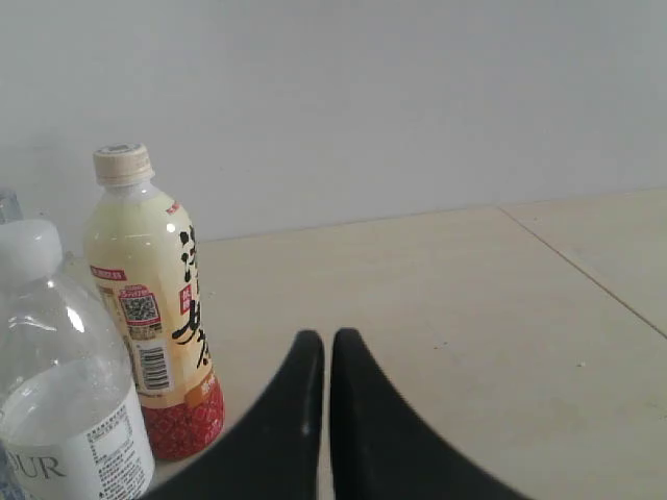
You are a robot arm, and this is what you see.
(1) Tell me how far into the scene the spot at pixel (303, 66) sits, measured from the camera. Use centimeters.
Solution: 61.5 centimeters, roughly.
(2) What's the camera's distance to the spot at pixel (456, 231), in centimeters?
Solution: Roughly 66.8 centimeters from the viewpoint.
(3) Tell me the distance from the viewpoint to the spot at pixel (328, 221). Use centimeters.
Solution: Estimated at 70.8 centimeters.
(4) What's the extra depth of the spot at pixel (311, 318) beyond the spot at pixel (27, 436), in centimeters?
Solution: Roughly 27.9 centimeters.
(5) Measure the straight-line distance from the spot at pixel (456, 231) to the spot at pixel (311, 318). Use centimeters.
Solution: Somewhere around 25.9 centimeters.
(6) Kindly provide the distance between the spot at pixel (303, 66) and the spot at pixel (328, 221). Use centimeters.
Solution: Roughly 20.9 centimeters in a straight line.
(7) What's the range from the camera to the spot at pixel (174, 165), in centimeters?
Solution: Its depth is about 63.8 centimeters.
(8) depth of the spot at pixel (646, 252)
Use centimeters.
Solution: Depth: 59.1 centimeters.
